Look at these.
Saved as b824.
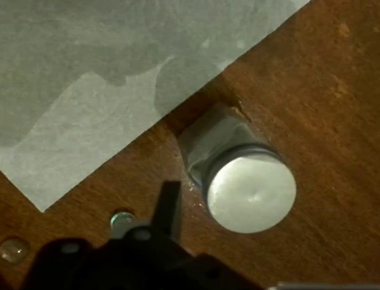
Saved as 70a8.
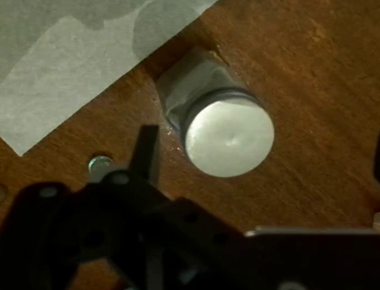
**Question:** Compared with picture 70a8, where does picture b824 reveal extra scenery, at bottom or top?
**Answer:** Top

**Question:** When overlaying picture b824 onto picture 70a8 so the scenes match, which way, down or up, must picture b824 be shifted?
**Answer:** Up

